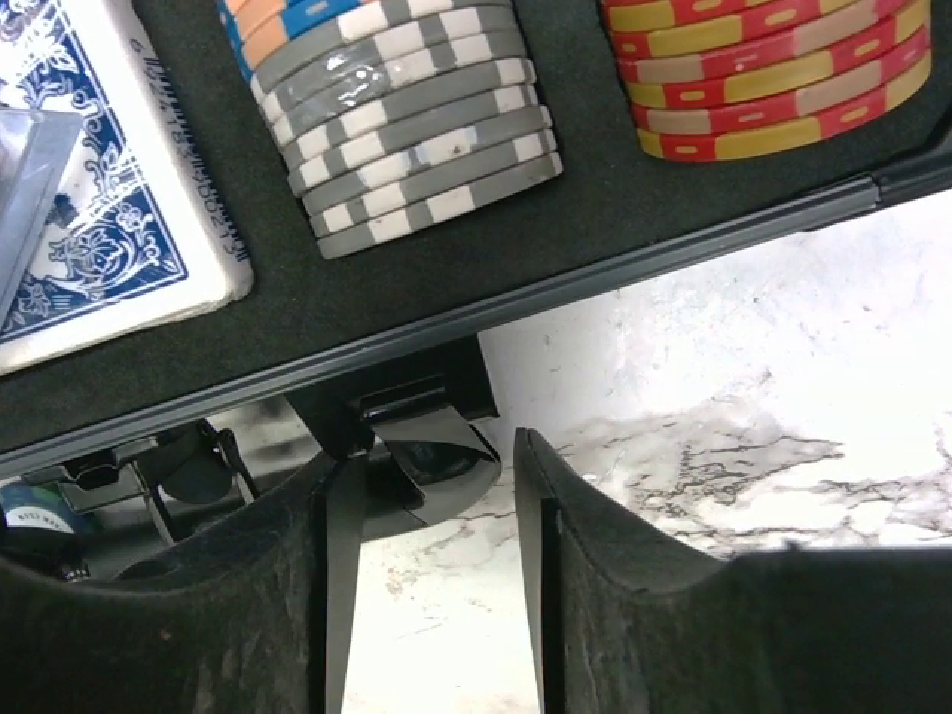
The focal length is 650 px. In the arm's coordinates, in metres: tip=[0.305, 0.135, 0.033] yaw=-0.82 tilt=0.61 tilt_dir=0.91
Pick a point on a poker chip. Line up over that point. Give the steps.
Poker chip: at (390, 81)
Going straight down, the gripper lands at: (443, 442)
Error right in the image ≈ 0.003 m
Error up in the image ≈ 0.071 m
Image right, in the arm's axes = (cos(yaw), sin(yaw)) = (cos(-0.82), sin(-0.82)) = (0.682, -0.731)
Image up, in the arm's axes = (-sin(yaw), cos(yaw)) = (0.731, 0.682)
Move = error right * image right + error up * image up = 0.003 * (0.682, -0.731) + 0.071 * (0.731, 0.682) = (0.054, 0.046) m
Goal = tip + move = (0.305, 0.135) + (0.054, 0.046) = (0.359, 0.181) m
Length of the move = sqrt(0.054^2 + 0.046^2) = 0.071 m
Already lined up (within 0.02 m)? 0.071 >= 0.02, so no
